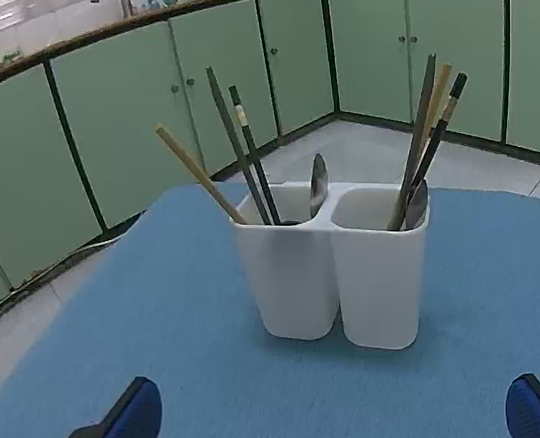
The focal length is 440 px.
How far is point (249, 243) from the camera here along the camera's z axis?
348mm

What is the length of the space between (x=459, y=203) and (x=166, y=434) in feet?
1.455

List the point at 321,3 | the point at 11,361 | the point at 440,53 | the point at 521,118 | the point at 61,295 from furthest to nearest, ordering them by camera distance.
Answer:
the point at 321,3, the point at 440,53, the point at 521,118, the point at 61,295, the point at 11,361

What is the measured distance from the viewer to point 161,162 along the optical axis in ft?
5.698

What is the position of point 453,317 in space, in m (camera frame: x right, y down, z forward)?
(0.169, 0.091, 0.375)

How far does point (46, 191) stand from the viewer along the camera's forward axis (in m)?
1.452

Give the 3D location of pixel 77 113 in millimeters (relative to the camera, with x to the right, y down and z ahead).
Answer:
(-702, -387, 1452)

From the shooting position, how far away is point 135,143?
163.9cm

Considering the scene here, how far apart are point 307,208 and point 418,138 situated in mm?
123

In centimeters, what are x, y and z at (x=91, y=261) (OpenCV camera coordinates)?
(-70.0, 15.1, 160.8)

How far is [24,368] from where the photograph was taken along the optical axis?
0.426 meters

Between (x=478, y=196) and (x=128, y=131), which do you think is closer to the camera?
(x=478, y=196)

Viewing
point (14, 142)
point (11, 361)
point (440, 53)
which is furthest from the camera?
point (440, 53)

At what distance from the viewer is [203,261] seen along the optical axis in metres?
0.532

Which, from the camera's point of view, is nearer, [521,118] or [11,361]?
[11,361]

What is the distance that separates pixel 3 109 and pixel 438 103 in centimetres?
144.1

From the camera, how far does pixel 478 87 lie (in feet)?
5.503

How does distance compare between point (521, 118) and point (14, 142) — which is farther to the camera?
point (521, 118)

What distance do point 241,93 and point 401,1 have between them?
83.6 cm

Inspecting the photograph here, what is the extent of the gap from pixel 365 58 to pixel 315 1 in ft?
1.302

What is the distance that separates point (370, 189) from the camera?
36.4cm

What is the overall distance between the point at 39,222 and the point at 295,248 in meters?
1.428

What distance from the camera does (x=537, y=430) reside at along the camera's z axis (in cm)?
7.8
